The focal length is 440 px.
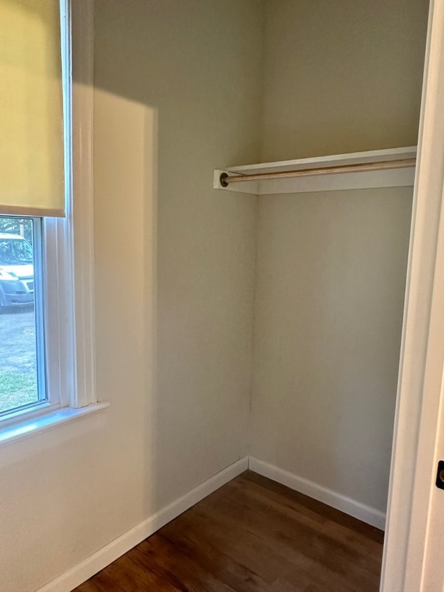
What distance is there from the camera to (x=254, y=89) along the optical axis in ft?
7.27

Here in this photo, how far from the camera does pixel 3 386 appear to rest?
4.94 ft

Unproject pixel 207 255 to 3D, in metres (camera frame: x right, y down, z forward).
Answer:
(-0.07, -0.20, 2.10)

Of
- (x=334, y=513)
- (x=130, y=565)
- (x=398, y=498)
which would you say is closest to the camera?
(x=398, y=498)

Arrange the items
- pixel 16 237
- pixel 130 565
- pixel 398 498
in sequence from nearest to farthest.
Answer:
pixel 398 498
pixel 16 237
pixel 130 565

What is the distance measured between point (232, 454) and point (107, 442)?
0.92 m

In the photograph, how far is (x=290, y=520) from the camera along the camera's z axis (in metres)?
2.13

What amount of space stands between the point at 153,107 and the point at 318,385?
1508 mm

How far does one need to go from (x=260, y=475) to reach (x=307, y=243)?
1.34 meters

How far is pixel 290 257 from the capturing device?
2.25 meters

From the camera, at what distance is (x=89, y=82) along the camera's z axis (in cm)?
151

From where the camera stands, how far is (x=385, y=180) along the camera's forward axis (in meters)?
1.89

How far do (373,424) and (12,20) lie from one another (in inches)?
81.7

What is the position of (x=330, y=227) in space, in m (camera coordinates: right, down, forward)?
(0.52, -0.33, 2.09)

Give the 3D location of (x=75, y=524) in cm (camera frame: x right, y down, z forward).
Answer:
(-56, 88, 169)

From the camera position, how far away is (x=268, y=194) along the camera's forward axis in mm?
2291

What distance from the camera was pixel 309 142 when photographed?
2.14m

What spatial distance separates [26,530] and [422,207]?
1.61m

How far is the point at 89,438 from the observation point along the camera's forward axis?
1698 mm

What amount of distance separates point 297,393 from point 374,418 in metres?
0.42

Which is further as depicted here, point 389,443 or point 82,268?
point 389,443

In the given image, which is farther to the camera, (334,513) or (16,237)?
(334,513)
